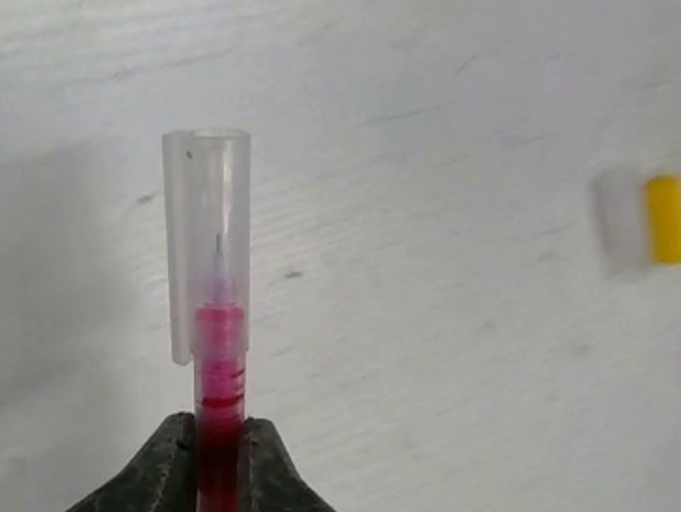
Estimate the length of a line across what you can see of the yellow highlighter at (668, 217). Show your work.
Real size ≈ 3.1 cm
Edges: (665, 176), (672, 261)
Size in the image = √((672 − 665)² + (261 − 176)²) = 85 px
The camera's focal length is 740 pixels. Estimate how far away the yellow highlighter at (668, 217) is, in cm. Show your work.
Distance = focal length × real size / size in the image = 740 × 3.1 / 85 = 27.0 cm
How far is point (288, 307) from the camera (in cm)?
20.7
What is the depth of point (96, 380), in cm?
19.0
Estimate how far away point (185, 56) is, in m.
0.173
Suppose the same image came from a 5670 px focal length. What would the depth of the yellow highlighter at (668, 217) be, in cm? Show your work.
Distance = focal length × real size / size in the image = 5670 × 3.1 / 85 = 206.8 cm
